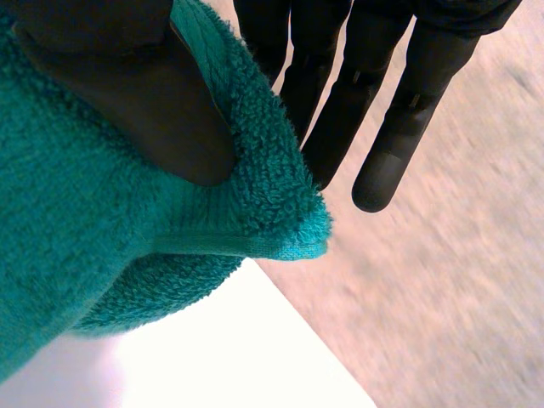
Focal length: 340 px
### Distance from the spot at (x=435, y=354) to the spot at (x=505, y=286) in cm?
17.4 centimeters or so.

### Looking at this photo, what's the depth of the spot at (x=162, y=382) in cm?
30.9 centimeters from the camera.

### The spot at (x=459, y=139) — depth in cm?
About 57.5 centimeters.

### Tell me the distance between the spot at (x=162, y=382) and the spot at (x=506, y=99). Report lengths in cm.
64.6 centimeters

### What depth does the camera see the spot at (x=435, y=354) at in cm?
About 61.1 centimeters.

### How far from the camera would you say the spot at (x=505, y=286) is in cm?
The spot at (x=505, y=286) sits about 57.4 centimeters away.

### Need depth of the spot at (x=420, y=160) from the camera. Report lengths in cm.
Maybe 59.3 centimeters.

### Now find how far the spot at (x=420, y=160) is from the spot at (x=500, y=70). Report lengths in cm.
Close to 19.0 centimeters.

